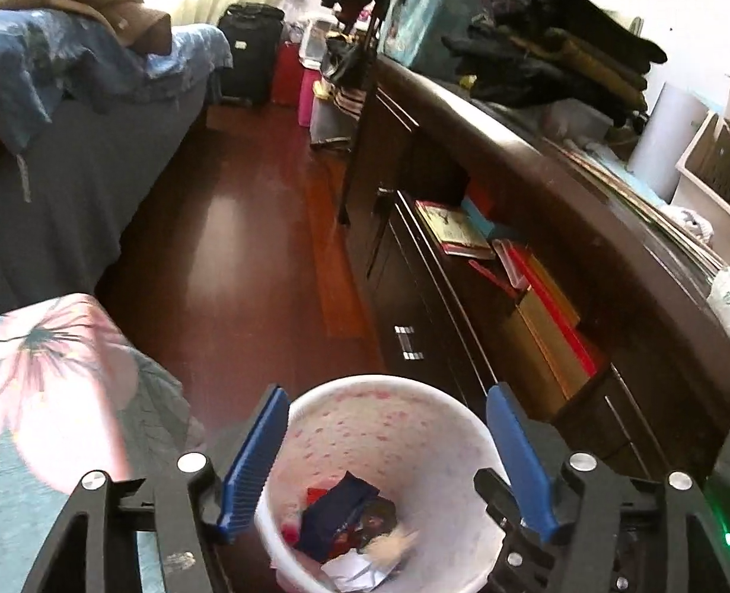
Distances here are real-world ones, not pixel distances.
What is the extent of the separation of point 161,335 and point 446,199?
77.7cm

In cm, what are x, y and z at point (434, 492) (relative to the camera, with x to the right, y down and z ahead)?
(7.8, 23.0, 37.6)

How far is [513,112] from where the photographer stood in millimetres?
496

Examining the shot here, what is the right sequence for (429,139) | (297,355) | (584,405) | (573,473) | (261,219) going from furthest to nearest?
(261,219) > (297,355) > (429,139) > (584,405) > (573,473)

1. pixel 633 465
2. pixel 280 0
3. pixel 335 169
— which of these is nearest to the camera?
pixel 633 465

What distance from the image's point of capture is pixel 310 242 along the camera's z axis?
1243 millimetres

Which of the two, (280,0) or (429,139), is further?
(280,0)

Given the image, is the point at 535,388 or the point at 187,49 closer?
the point at 535,388

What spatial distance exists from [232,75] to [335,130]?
3.176 feet

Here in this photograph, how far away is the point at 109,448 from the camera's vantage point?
0.15m

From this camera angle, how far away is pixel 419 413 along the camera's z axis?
350 millimetres

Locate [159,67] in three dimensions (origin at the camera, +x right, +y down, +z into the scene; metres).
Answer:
(-0.536, -0.582, 0.684)

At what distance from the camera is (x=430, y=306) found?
0.63 meters

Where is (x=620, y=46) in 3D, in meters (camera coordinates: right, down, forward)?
(0.375, -0.377, 0.343)

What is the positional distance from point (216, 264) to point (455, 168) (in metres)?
0.75

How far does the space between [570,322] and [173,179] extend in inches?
59.49

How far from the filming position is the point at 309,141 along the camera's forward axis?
1926 mm

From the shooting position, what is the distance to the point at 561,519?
0.191 ft

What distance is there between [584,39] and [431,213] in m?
0.46

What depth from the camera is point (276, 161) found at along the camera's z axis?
1.65 m

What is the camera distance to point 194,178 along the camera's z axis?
1372 millimetres

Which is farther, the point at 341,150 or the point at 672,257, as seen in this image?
the point at 341,150

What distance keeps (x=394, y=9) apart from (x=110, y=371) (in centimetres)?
105.7
